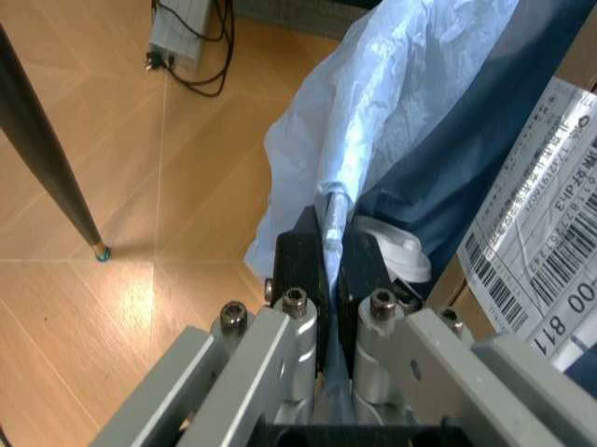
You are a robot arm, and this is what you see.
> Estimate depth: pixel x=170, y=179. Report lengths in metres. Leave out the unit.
0.828
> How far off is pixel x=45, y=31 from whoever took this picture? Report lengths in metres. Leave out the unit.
0.814
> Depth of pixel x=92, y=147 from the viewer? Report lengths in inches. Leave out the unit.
31.2
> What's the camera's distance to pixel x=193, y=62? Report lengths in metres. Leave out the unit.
0.885
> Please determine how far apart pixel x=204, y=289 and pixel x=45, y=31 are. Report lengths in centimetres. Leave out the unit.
68.5
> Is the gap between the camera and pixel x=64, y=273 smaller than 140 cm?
yep
